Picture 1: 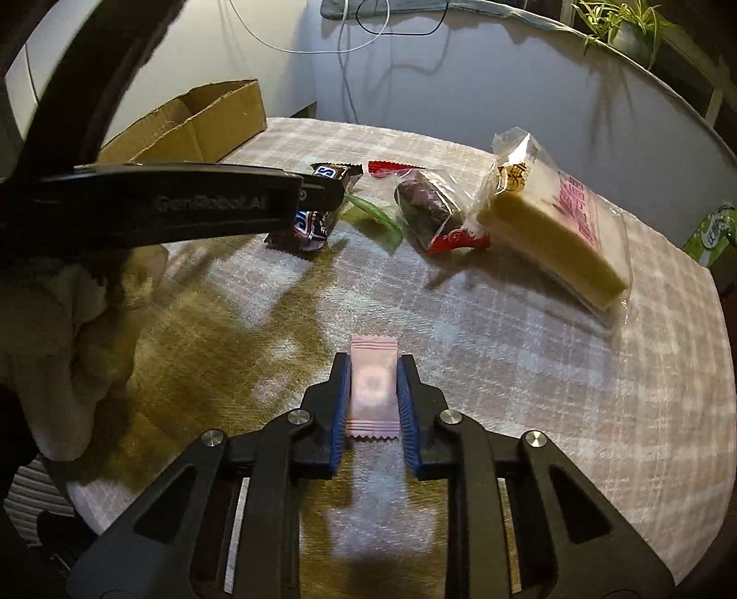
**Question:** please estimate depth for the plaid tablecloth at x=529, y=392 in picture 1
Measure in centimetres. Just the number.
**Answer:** 11.6

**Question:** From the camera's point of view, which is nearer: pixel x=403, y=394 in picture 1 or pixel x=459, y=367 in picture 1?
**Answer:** pixel x=403, y=394 in picture 1

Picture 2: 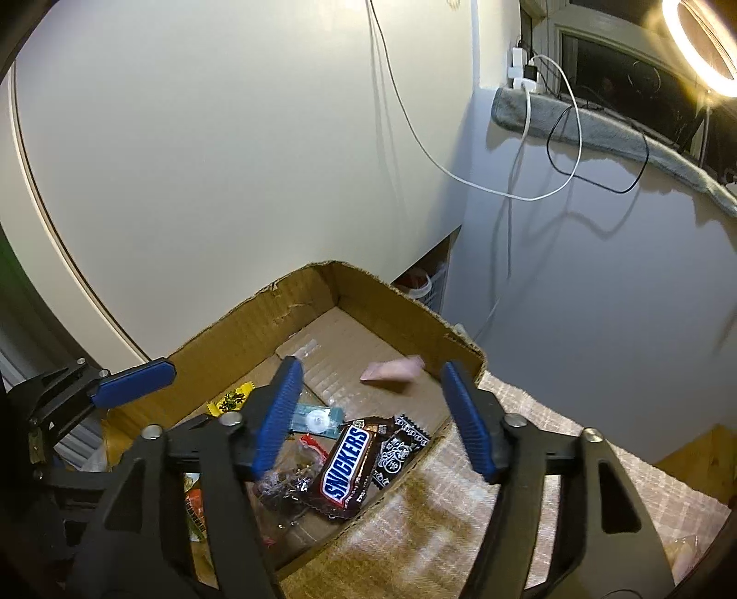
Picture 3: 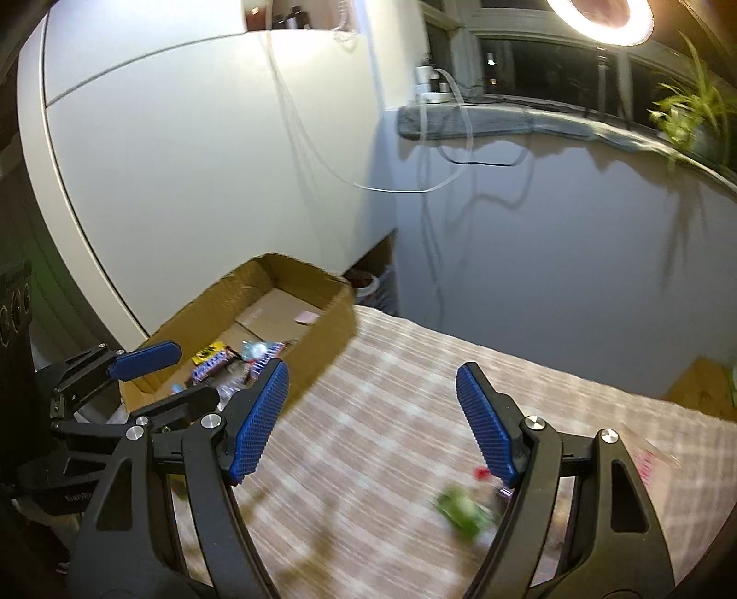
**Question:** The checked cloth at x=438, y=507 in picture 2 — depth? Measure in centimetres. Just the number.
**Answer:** 14.7

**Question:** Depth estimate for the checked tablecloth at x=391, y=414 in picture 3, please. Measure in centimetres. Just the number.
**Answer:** 22.8

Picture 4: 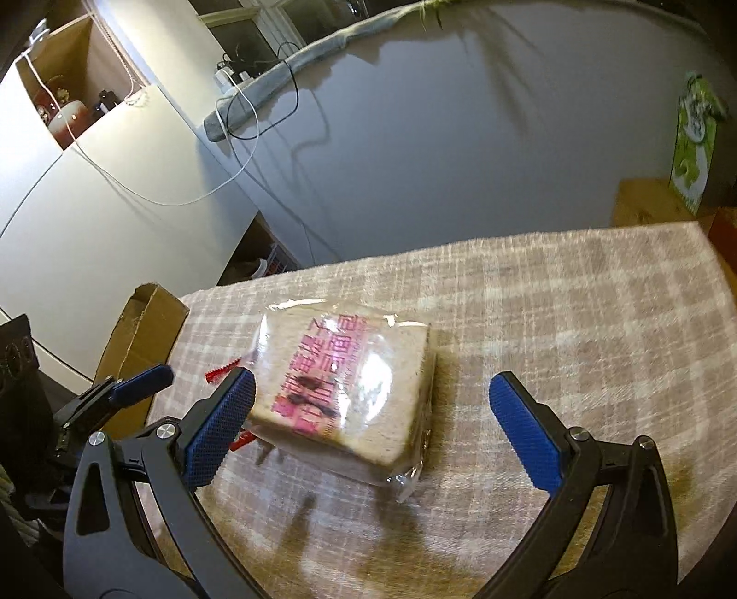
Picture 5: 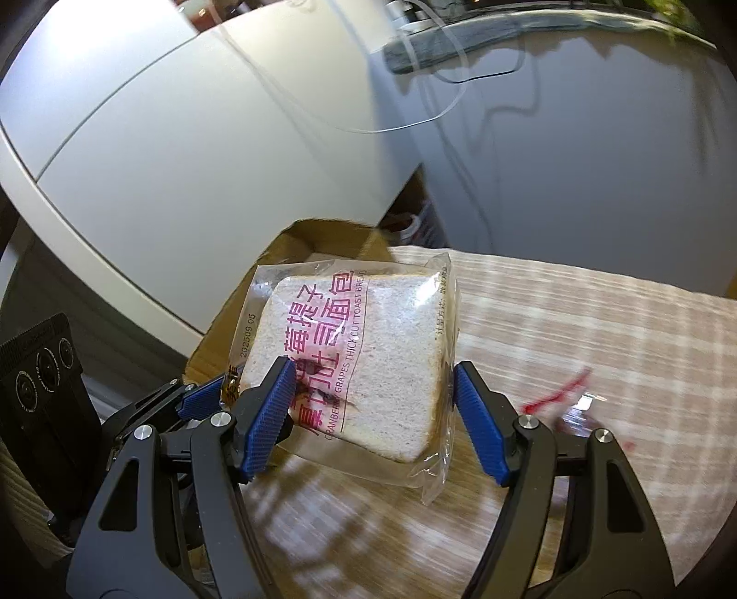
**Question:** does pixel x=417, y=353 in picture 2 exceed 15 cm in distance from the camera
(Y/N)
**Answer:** Y

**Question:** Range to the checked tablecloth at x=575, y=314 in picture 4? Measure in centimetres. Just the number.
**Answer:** 13.8

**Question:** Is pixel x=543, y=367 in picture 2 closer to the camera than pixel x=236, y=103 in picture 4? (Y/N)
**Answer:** N

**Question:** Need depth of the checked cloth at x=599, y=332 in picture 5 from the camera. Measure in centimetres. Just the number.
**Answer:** 16.5

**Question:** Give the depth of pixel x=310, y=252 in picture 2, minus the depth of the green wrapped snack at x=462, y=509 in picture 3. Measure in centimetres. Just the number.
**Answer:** 17.3

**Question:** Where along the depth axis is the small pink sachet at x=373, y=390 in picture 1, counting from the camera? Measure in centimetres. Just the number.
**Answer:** 11.5

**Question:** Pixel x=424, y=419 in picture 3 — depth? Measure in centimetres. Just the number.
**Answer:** 22.0

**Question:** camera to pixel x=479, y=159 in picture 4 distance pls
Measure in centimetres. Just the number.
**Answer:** 51.0

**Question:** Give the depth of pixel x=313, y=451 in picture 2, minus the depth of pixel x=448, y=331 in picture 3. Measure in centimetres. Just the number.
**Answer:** -69.2

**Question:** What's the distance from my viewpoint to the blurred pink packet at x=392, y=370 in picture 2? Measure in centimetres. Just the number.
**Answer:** 22.3

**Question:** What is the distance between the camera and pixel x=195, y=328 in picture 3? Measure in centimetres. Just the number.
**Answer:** 30.6

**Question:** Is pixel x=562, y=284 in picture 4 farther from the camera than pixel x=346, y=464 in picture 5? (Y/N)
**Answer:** Y

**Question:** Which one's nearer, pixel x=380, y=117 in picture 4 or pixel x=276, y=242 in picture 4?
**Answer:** pixel x=380, y=117 in picture 4

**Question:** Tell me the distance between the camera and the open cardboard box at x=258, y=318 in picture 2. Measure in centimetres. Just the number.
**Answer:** 22.5

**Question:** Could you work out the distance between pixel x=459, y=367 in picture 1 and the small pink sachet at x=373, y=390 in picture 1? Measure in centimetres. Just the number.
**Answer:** 4.3

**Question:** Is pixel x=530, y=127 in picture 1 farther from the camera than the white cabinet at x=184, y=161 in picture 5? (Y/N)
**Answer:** Y

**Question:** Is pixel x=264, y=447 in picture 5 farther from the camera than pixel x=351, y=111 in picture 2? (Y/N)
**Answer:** N

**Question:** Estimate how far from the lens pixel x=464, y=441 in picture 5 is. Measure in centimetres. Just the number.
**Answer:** 17.6

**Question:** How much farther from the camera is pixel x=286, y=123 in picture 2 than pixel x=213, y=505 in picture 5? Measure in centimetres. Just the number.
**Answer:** 18.0

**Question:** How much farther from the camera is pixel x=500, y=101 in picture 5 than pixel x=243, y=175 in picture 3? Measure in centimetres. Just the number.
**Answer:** 5.8

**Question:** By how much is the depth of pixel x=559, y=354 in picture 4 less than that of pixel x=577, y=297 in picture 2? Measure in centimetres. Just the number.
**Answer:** 35.6

